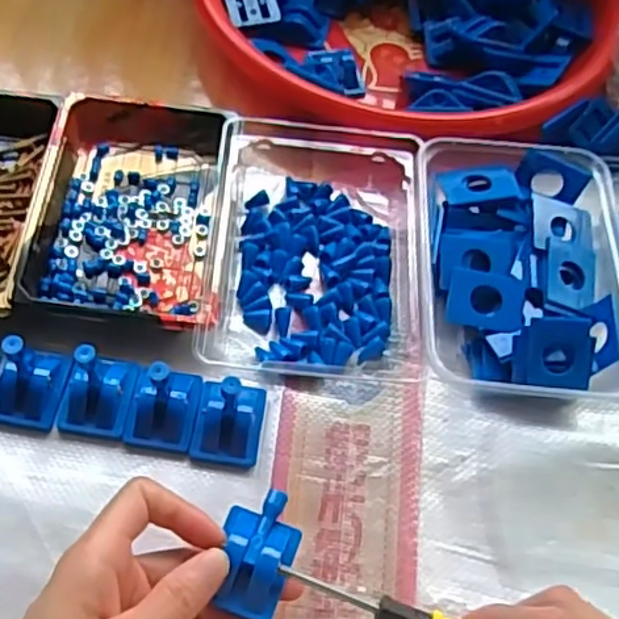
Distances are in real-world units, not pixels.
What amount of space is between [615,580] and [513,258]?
0.584ft

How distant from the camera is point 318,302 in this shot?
42.5 centimetres

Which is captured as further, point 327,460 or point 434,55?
point 434,55

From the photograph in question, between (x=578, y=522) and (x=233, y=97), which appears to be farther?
(x=233, y=97)

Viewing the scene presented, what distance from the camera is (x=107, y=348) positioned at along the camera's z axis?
400 millimetres

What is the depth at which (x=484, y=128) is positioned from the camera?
48.7 cm

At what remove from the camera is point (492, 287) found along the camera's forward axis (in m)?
0.42

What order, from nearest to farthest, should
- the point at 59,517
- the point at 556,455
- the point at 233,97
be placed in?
the point at 59,517, the point at 556,455, the point at 233,97

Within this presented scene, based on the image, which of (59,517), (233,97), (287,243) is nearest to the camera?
(59,517)

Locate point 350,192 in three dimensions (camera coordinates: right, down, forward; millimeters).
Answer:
(25, -73, 483)

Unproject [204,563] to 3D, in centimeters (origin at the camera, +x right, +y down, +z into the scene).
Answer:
(-4.3, 10.4, 29.8)

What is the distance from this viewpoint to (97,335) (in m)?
0.40

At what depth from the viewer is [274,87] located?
1.654ft

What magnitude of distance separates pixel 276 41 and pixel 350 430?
302 millimetres

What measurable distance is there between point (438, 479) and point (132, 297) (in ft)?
0.63

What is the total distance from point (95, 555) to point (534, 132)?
0.37 meters

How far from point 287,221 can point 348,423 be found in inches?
5.29

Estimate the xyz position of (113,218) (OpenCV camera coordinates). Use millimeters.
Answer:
(-117, -53, 447)

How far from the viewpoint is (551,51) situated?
1.820ft

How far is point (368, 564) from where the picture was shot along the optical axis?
1.148 ft

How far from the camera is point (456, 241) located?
1.421ft

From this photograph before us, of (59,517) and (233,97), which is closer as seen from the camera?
(59,517)

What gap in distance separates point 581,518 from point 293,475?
0.478 ft
